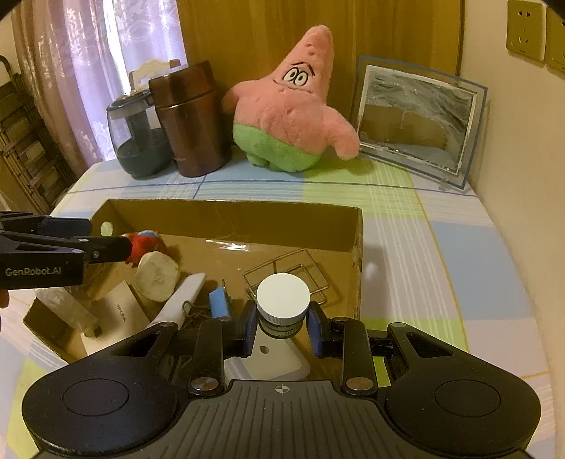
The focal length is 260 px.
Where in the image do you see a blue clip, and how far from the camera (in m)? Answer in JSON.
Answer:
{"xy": [219, 304], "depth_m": 0.229}

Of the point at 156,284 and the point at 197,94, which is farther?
the point at 197,94

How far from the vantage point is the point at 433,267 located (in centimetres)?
26.2

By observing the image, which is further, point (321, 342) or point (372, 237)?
point (372, 237)

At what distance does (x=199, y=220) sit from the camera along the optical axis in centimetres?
30.0

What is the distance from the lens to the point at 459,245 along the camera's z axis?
0.911 ft

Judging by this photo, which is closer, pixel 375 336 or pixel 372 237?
pixel 375 336

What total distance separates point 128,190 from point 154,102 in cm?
17.4

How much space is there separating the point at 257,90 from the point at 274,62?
0.296 ft

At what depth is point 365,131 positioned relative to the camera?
1.316ft

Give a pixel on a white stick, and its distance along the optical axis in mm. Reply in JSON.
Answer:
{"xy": [182, 297], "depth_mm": 233}

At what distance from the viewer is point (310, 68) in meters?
0.33

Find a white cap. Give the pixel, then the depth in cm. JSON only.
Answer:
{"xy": [283, 300], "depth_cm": 12.9}

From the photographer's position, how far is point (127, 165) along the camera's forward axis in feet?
1.39

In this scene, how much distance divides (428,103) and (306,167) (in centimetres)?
22.2

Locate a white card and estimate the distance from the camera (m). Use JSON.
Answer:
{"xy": [120, 314], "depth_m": 0.243}

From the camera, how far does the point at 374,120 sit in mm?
382

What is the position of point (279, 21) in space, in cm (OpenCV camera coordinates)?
(-0.4, -36.4, 31.7)

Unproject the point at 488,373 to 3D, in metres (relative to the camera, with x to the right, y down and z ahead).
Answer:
(0.057, 0.036, 0.050)

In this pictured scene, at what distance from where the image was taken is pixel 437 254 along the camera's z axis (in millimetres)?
273

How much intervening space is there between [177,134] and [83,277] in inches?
13.20

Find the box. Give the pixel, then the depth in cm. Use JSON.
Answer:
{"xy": [233, 219], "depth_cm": 28.8}

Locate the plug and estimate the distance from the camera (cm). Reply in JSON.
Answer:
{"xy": [157, 277], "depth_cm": 24.6}
